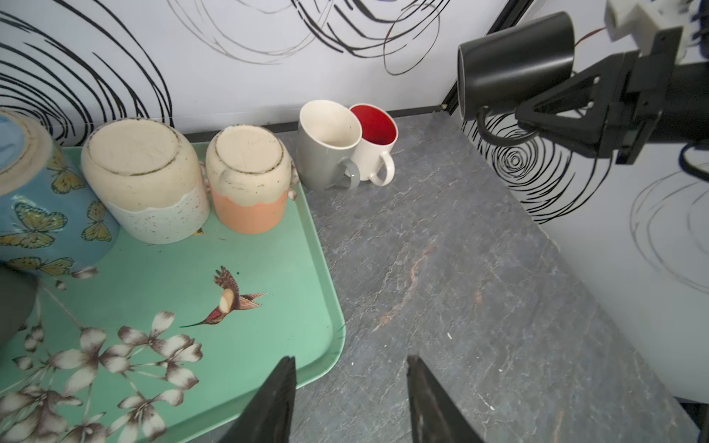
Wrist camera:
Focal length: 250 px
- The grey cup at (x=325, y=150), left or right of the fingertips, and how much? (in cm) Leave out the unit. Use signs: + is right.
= -3.1
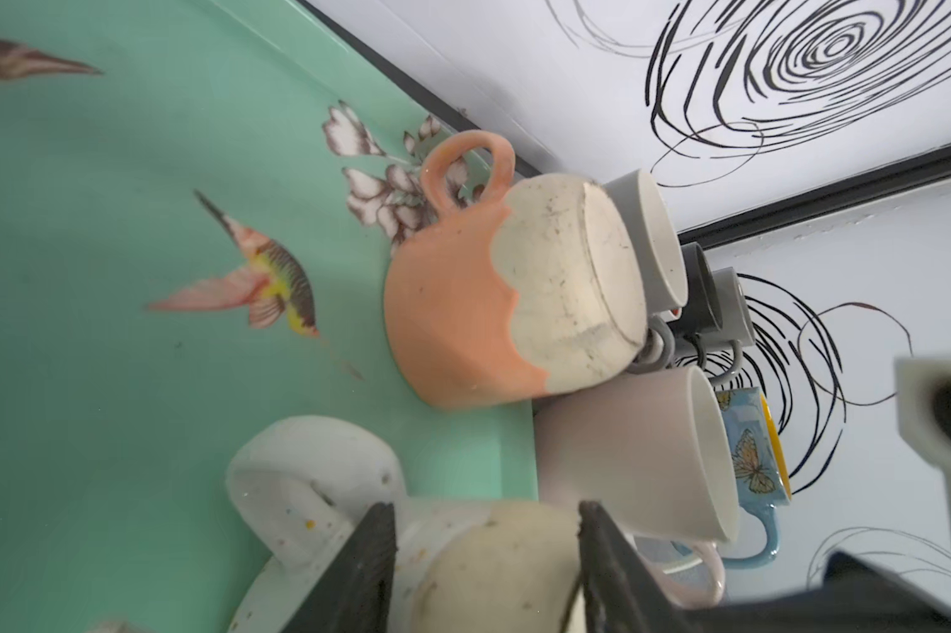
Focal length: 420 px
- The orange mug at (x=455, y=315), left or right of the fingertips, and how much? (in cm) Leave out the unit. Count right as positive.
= -1.2
